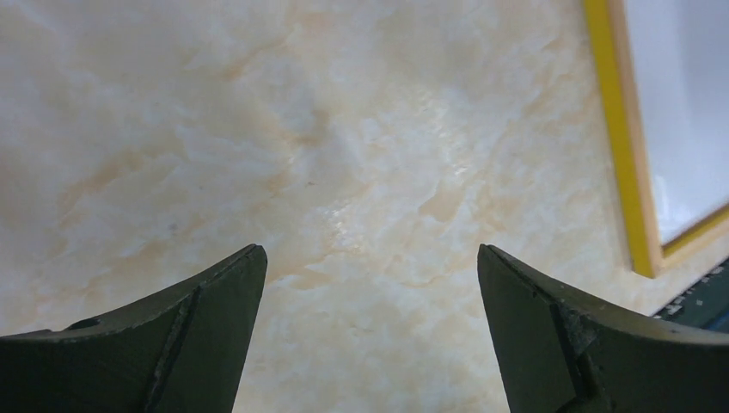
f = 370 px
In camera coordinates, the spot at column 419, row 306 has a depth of 29.6cm.
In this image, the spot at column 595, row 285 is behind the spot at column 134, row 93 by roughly 14.3cm.
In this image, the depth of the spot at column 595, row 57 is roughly 28.9cm.
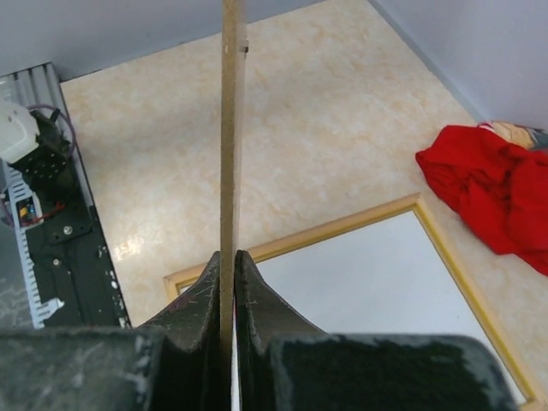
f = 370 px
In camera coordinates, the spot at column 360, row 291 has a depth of 57.1cm.
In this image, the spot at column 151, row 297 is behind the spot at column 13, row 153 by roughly 7.7cm.
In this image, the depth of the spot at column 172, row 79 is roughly 73.1cm.
